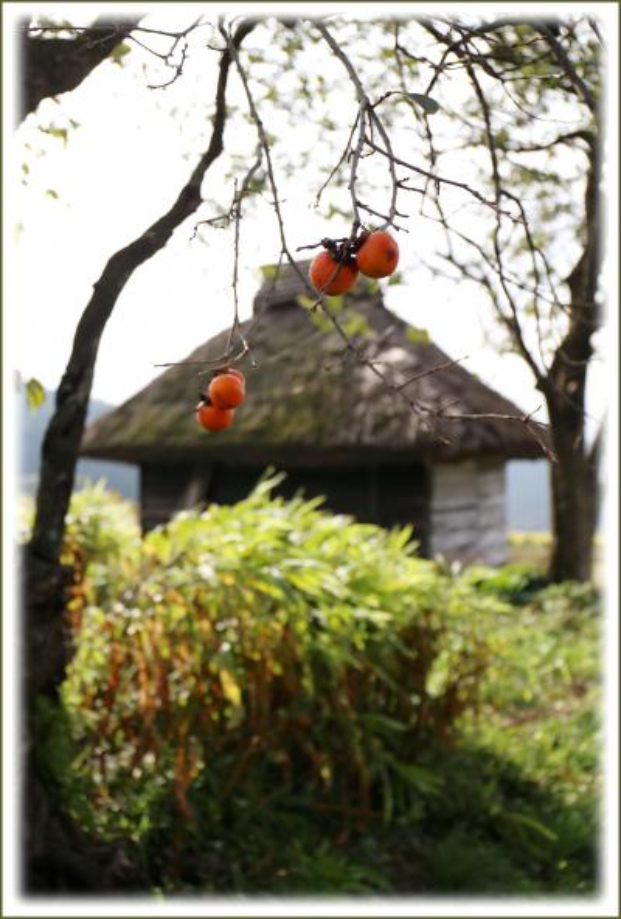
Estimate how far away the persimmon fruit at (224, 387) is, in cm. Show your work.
Edge pixels: (228, 370), (228, 409)
Real size ≈ 7.0 cm
Size in the image = 409 − 370 = 39 px
Focal length ≈ 960 px
Distance from the camera = focal length × real size / size in the image = 960 × 7.0 / 39 = 172.3 cm
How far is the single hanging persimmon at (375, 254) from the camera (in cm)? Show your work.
Edge pixels: (377, 229), (377, 279)
Real size ≈ 7.2 cm
Size in the image = 279 − 229 = 50 px
Distance from the camera = focal length × real size / size in the image = 960 × 7.2 / 50 = 138.2 cm
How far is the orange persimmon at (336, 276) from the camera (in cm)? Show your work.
Edge pixels: (310, 263), (353, 286)
Real size ≈ 7.3 cm
Size in the image = √((353 − 310)² + (286 − 263)²) = 49 px
Distance from the camera = focal length × real size / size in the image = 960 × 7.3 / 49 = 143.0 cm
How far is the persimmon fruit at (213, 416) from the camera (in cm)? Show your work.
Edge pixels: (196, 417), (234, 417)
Real size ≈ 6.8 cm
Size in the image = 234 − 196 = 38 px
Distance from the camera = focal length × real size / size in the image = 960 × 6.8 / 38 = 171.8 cm
